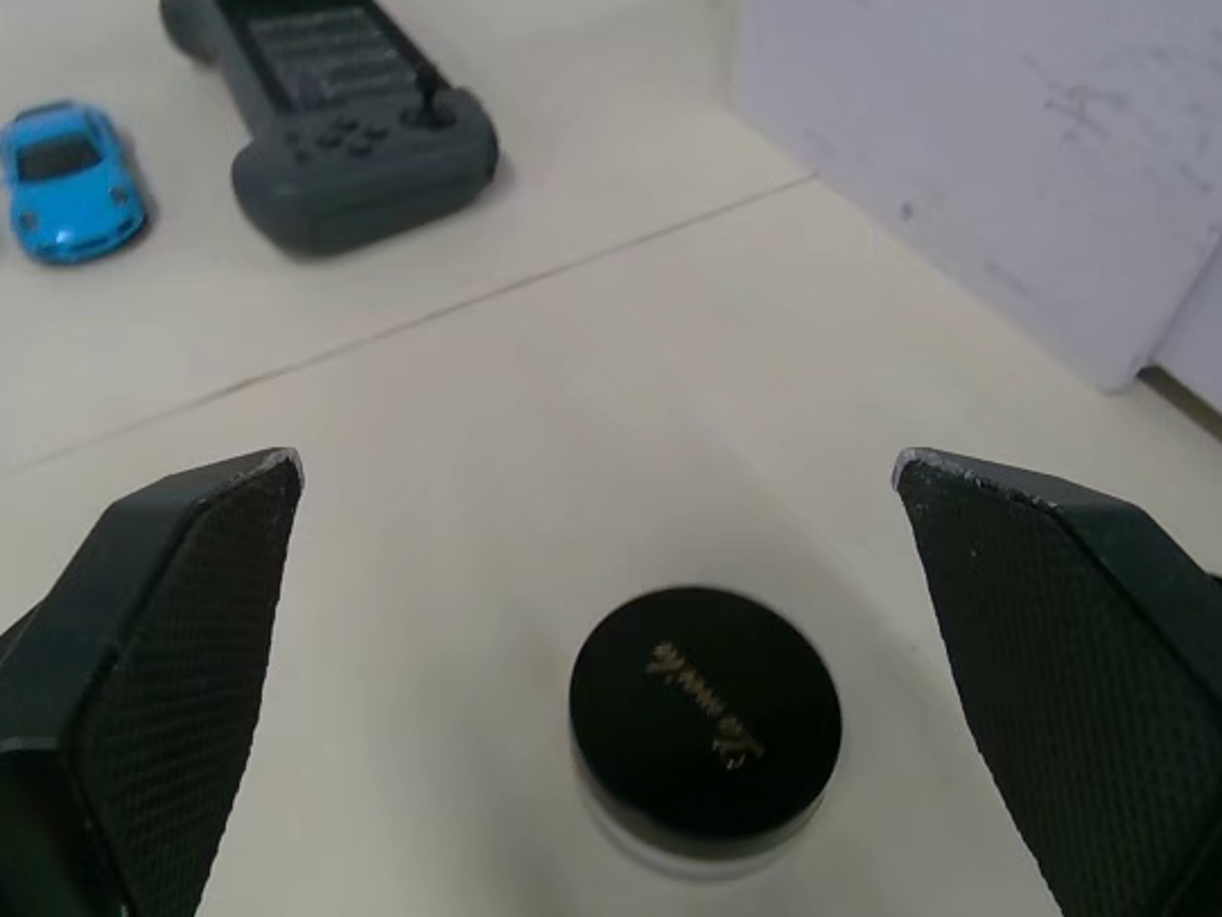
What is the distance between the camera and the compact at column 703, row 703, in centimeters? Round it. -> around 17cm
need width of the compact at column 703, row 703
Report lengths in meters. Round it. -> around 0.05m
